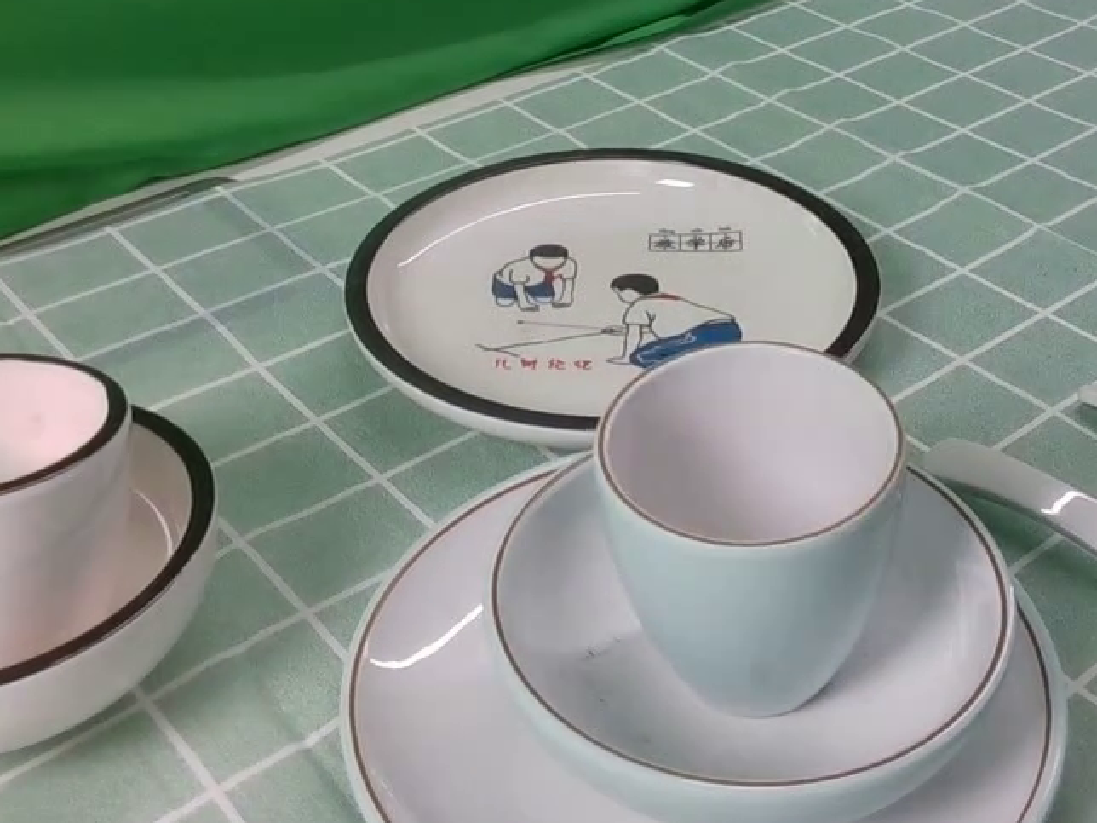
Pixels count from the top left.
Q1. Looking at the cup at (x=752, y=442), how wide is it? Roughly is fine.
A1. 7 centimeters.

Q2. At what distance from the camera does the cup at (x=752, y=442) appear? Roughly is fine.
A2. 39 centimeters.

